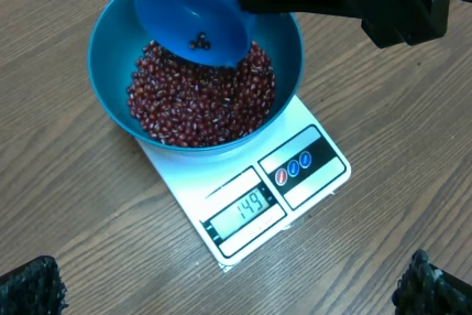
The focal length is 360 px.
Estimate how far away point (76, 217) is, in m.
0.331
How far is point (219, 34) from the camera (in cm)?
26.1
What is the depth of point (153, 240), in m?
0.326
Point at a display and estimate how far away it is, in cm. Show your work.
Location: (251, 204)
Edge pixels: (216, 230), (263, 196)
Size in the image = √((263 − 216)² + (230 − 196)²) = 58 px
Real size ≈ 5.2 cm
Depth = focal length × real size ÷ size in the image = 360 × 5.2 ÷ 58 = 32.3 cm
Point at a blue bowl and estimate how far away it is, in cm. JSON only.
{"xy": [119, 35], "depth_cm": 30.5}
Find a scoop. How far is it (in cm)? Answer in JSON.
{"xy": [187, 6], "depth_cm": 25.1}
